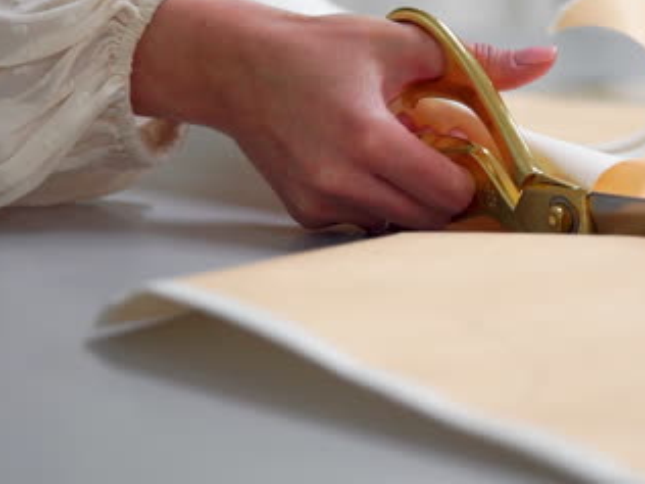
[INFO] the scissors handle located at column 468, row 94 span across (meters): 0.049
[INFO] estimated depth of the gold scissors (meters): 0.891
[INFO] the scissors handle located at column 468, row 94 depth value (meters): 0.930
